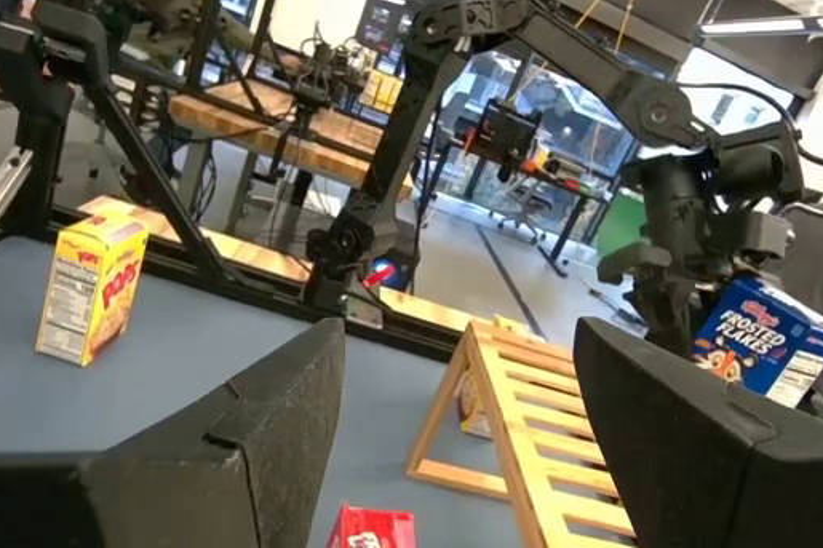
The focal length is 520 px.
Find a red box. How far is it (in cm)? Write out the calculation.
Pixel: (368, 524)
Endpoints: (334, 526), (413, 526)
Size in pixels = 413 - 334 = 79 px
Actual size ≈ 4.3 cm
Distance = focal length · actual size / size in pixels = 520 · 4.3 / 79 = 28.3 cm
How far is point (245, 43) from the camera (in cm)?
223.4
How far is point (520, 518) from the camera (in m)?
0.276
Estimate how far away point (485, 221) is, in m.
5.128
